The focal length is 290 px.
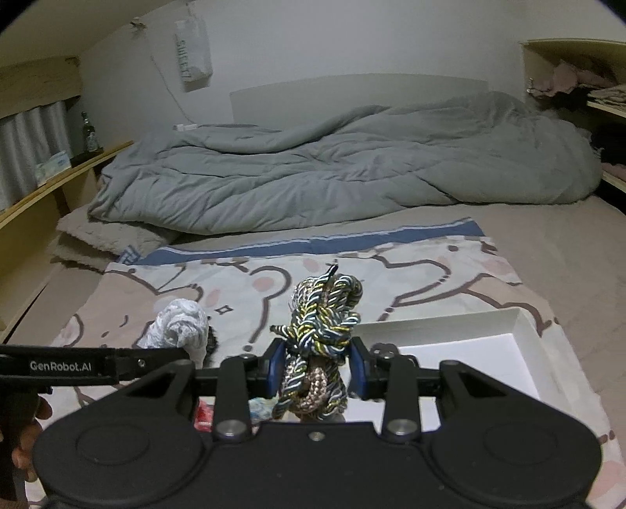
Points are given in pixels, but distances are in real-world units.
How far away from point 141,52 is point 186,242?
1.035 metres

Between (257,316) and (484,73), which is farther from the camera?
(484,73)

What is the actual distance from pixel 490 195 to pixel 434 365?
61.3cm

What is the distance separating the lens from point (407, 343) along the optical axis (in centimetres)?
39.2

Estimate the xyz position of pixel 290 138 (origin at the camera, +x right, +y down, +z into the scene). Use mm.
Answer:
(-103, -491, 992)

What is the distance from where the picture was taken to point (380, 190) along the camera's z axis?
0.762 meters

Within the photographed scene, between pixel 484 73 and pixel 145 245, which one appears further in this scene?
pixel 484 73

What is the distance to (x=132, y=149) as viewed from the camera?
88.8 centimetres

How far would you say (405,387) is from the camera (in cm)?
7.4

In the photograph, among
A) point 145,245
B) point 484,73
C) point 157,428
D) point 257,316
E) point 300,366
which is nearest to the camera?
point 157,428

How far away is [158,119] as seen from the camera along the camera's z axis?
3.610ft

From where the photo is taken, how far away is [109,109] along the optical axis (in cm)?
102.4

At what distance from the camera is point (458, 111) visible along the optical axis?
0.878 metres

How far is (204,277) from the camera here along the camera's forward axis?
1.976ft

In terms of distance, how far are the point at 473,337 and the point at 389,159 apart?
0.576 meters

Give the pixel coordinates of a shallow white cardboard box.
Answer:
[524, 333]

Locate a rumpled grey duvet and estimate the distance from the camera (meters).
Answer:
(344, 172), 0.792 meters

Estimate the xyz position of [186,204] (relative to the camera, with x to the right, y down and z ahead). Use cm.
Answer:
(-37.4, -19.1, 75.3)

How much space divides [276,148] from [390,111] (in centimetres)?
44.9
